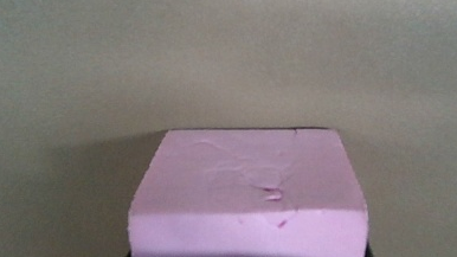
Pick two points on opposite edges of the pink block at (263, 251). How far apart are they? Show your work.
Actual size ≈ 6.2 cm
Opposite edges: (132, 251), (364, 251)
Size in the image = 364 - 132 = 232 px
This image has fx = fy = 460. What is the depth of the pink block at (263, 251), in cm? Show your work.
Distance from the camera = focal length · actual size / size in the image = 460 · 6.2 / 232 = 12.3 cm
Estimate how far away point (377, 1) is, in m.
0.17
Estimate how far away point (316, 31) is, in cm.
16.6
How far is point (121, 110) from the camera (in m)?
0.17
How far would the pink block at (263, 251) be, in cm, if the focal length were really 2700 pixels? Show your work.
Distance from the camera = focal length · actual size / size in the image = 2700 · 6.2 / 232 = 72.2 cm
